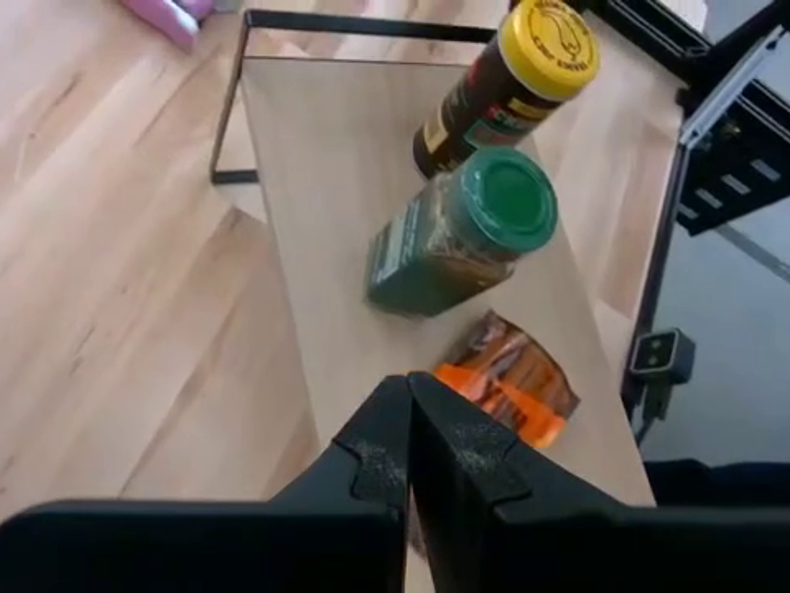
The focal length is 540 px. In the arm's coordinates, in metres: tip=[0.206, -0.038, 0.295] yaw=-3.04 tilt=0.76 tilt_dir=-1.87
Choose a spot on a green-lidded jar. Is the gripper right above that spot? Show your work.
Green-lidded jar: pixel (471, 233)
Spot straight below the gripper: (217, 462)
Error right in the picture ≈ 0.071 m
Error up in the picture ≈ 0.083 m
Picture right, in the arm's axes = (cos(yaw), sin(yaw)) = (cos(-3.04), sin(-3.04)) = (-0.995, -0.101)
Picture up, in the arm's axes = (-sin(yaw), cos(yaw)) = (0.101, -0.995)
Move = error right × picture right + error up × picture up = 0.071 × (-0.995, -0.101) + 0.083 × (0.101, -0.995) = (-0.062, -0.090) m
Target = tip + move = (0.206, -0.038) + (-0.062, -0.090) = (0.144, -0.128) m
Length of the move = √((-0.062)² + (-0.090)²) = 0.109 m
Lined up (within 0.02 m)? 0.109 ≥ 0.02, so no
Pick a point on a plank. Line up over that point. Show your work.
Plank: pixel (333, 216)
Spot straight below the gripper: (217, 462)
Error right in the picture ≈ 0.035 m
Error up in the picture ≈ 0.126 m
Picture right, in the arm's axes = (cos(yaw), sin(yaw)) = (cos(-3.04), sin(-3.04)) = (-0.995, -0.101)
Picture up, in the arm's axes = (-sin(yaw), cos(yaw)) = (0.101, -0.995)
Move = error right × picture right + error up × picture up = 0.035 × (-0.995, -0.101) + 0.126 × (0.101, -0.995) = (-0.022, -0.129) m
Target = tip + move = (0.206, -0.038) + (-0.022, -0.129) = (0.184, -0.167) m
Length of the move = √((-0.022)² + (-0.129)²) = 0.131 m
Lined up before moving (within 0.02 m)? 0.131 ≥ 0.02, so no
